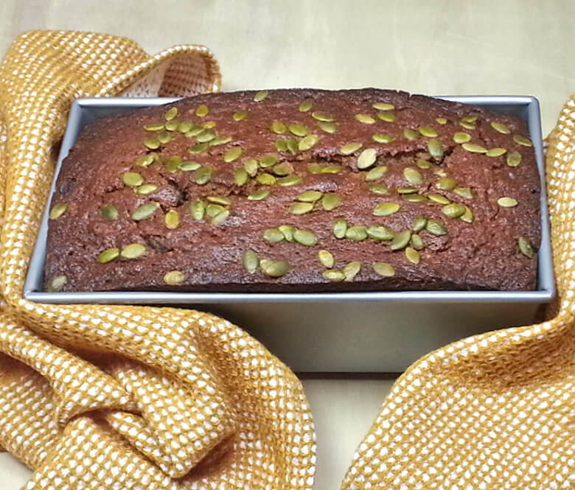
(1) Roughly how long would you say the silver baking pan seen at <337, 313> is? Give it in cm. Just the number.
Solution: 22.9
(2) The length of the chocolate banana pumpkin bread is what? Give it in cm. Just the number.
Solution: 22.2
(3) What's the actual width across the silver baking pan seen at <337, 313>? Give it in cm. Just the number.
Solution: 13.1
